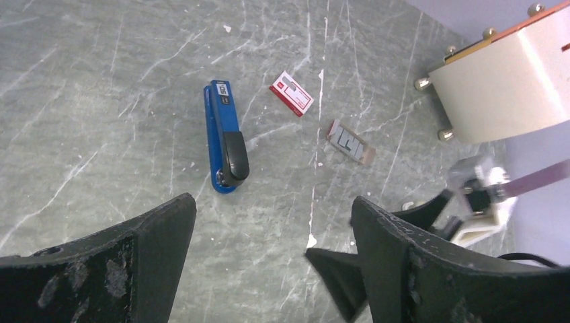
* **the stapler at (224, 138) side relative to gripper (left/right):** left
* **remaining stroke from the jaw tips to the stapler at (224, 138) (centimeters):** 16.8
